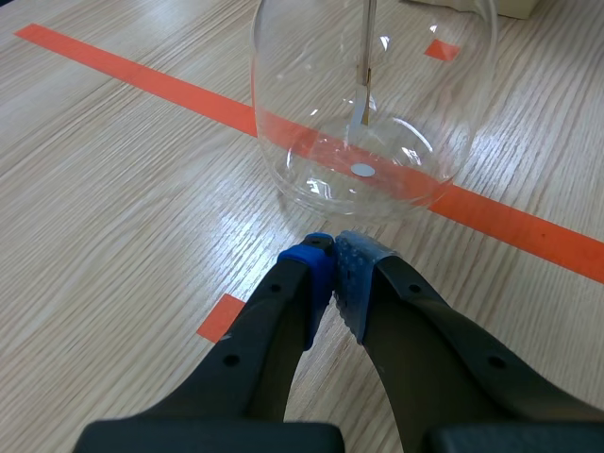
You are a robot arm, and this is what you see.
Let me know the depth of the spot at pixel <111, 203>. Give it in cm.
=> 19.3
Let me know the depth of the spot at pixel <266, 230>. Give it in cm.
=> 17.4
Let me know the depth of the spot at pixel <573, 139>. Give it in cm.
=> 18.7
